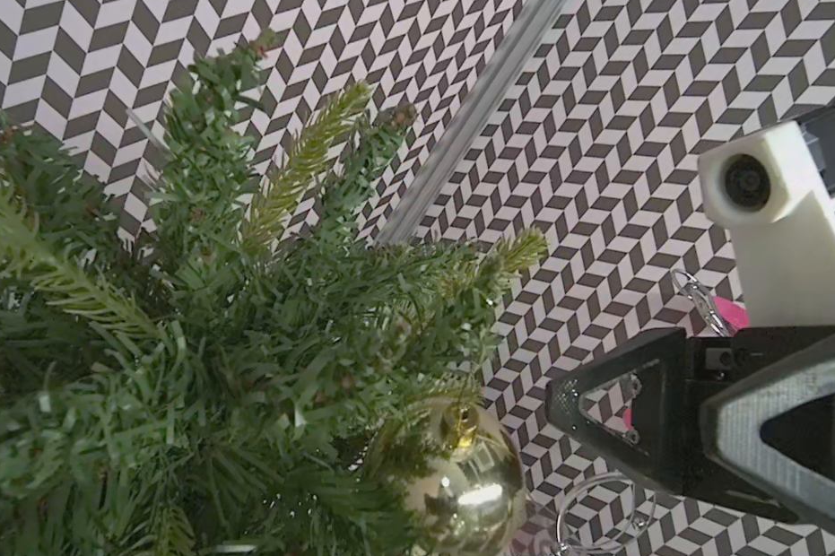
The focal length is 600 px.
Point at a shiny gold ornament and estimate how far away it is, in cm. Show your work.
Position in the image: (470, 499)
Edges: (429, 421), (502, 549)
Size in pixels = √((502 - 429)² + (549 - 421)²) = 147 px
True size ≈ 4.6 cm
Depth = focal length · true size / size in pixels = 600 · 4.6 / 147 = 18.8 cm
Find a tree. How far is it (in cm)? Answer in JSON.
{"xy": [141, 435], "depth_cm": 13.8}
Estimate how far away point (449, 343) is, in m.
0.153
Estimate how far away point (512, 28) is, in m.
0.775
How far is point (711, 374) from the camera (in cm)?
25.4
